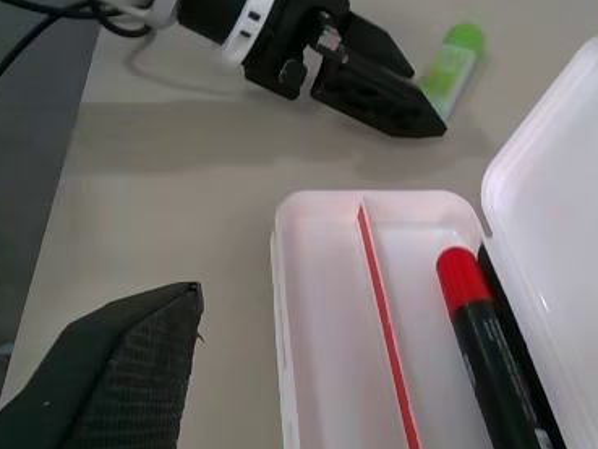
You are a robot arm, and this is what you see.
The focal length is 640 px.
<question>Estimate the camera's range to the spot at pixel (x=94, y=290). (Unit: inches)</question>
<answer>10.2 in</answer>
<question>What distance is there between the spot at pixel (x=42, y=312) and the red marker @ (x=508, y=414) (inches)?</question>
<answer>6.8 in</answer>
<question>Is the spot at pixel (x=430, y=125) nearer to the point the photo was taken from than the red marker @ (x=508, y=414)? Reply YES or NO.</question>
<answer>NO</answer>
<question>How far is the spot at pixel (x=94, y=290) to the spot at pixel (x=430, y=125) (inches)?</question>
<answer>7.1 in</answer>
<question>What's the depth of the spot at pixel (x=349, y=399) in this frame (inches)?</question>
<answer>8.6 in</answer>
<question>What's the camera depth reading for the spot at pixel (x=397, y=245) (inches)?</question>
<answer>10.7 in</answer>
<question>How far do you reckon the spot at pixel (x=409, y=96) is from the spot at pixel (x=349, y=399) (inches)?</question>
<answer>6.5 in</answer>
